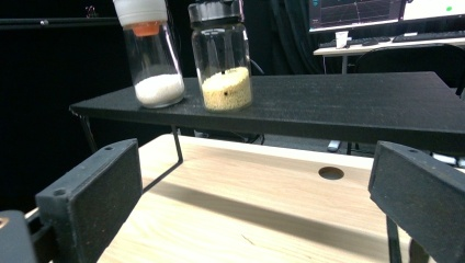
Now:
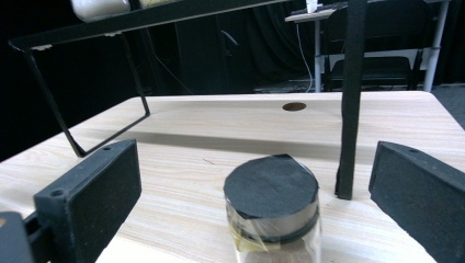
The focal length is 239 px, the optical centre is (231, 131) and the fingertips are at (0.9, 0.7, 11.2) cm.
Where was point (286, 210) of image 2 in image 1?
out of view
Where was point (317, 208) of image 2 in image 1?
out of view
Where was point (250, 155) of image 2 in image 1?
[290, 237]
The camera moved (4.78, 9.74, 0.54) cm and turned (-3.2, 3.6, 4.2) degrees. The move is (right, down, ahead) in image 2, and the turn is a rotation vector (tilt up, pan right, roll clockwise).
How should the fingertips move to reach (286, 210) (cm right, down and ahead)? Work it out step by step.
Same point in image 1: out of view, so can't triangulate
Depth: about 11.9 cm
Right of the camera = (x - centre x) * depth / focal length = (286 - 231) * 11.9 / 239 = 2.7 cm
Down from the camera = (y - centre y) * depth / focal length = (210 - 131) * 11.9 / 239 = 3.9 cm
From the fingertips = (right, down, depth) - fingertips = (2.7, 3.9, 11.9) - (0.9, 0.7, 11.2) = (1.8, 3.2, 0.7) cm
Between the fingers? no
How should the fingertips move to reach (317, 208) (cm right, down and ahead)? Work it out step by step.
Same point in image 1: out of view, so can't triangulate
Depth: about 13.3 cm
Right of the camera = (x - centre x) * depth / focal length = (317 - 231) * 13.3 / 239 = 4.8 cm
Down from the camera = (y - centre y) * depth / focal length = (208 - 131) * 13.3 / 239 = 4.3 cm
From the fingertips = (right, down, depth) - fingertips = (4.8, 4.3, 13.3) - (0.9, 0.7, 11.2) = (3.9, 3.6, 2.1) cm
Between the fingers? no
